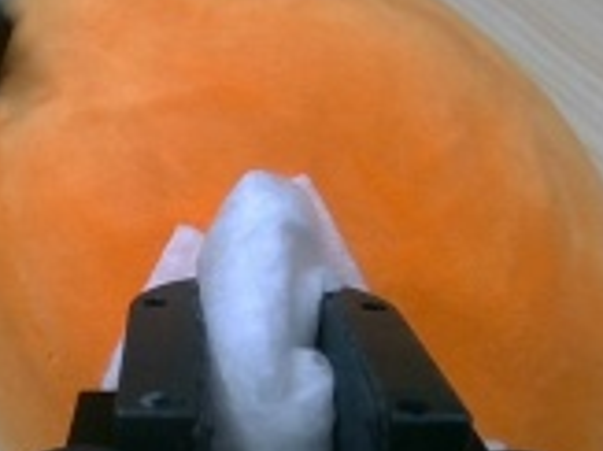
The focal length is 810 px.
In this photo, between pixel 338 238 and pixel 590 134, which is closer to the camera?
pixel 338 238

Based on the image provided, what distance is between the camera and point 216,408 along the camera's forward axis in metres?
0.083

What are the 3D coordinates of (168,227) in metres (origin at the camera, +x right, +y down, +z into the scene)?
(-0.018, 0.000, 0.106)

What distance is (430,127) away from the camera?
0.359ft

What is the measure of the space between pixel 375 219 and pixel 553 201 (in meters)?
0.024

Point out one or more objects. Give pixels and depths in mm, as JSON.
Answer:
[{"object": "crumpled white wipe", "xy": [264, 271], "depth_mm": 91}, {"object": "plush", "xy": [430, 123], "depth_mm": 110}]

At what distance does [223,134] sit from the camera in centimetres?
12.5

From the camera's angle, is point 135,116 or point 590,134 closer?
point 135,116

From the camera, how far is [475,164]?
10.9cm

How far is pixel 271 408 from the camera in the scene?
0.083 m

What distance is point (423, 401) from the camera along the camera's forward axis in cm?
7.3

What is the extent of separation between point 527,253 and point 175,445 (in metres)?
0.056

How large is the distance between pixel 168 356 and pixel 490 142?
0.055 metres

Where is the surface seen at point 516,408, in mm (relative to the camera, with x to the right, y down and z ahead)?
(27, 23, 106)

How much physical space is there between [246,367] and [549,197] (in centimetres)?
5.0

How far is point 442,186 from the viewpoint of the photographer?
0.351 feet

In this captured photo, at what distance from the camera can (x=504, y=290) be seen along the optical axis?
104 millimetres

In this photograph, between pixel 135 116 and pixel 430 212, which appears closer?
pixel 430 212
